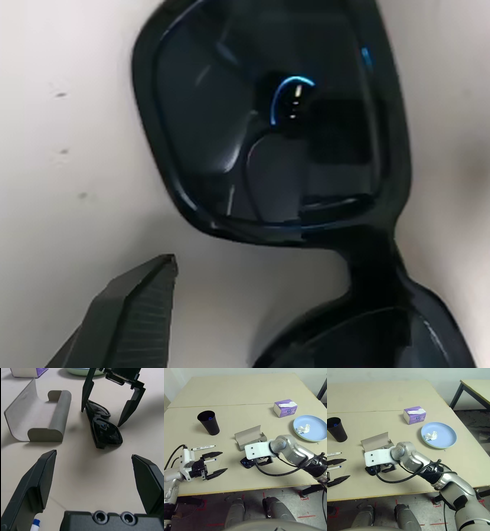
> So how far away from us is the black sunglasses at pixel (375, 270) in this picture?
Approximately 13.2 cm.
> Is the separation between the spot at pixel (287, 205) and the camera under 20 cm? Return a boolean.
True
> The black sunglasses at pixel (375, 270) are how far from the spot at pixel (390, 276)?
Approximately 0.4 cm.
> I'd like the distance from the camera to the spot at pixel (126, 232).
Approximately 12.6 cm.
